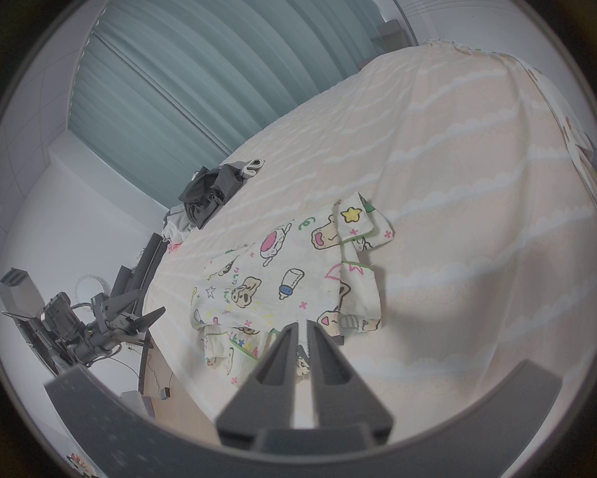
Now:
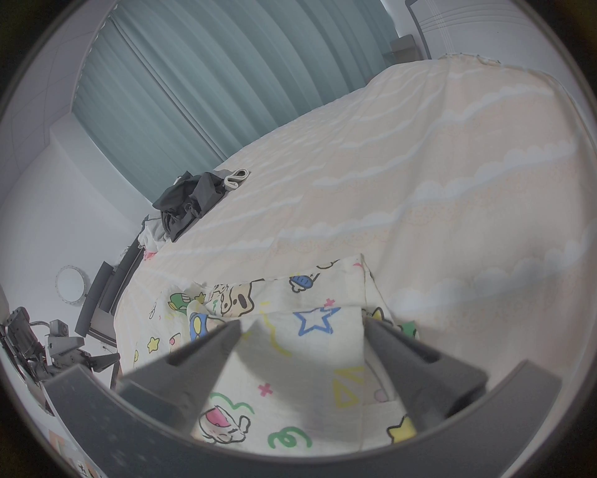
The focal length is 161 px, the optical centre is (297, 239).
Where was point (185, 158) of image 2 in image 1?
[191, 157]
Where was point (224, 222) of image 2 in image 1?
[252, 202]
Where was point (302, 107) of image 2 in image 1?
[299, 95]
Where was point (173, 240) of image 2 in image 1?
[200, 227]
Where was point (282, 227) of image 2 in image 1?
[305, 194]
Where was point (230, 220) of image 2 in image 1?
[258, 199]
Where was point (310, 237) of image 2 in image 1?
[328, 195]
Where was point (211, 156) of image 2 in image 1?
[216, 152]
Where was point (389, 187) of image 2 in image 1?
[376, 158]
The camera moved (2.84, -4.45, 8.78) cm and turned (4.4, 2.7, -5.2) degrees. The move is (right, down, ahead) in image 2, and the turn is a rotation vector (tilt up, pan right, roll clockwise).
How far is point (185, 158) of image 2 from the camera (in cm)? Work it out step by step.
In image 1: (191, 157)
Lens distortion: too large to triangulate
Depth by eye ≈ 139.3 cm
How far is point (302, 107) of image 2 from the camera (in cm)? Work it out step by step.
In image 1: (299, 95)
Lens distortion: too large to triangulate
Depth by eye ≈ 102.6 cm
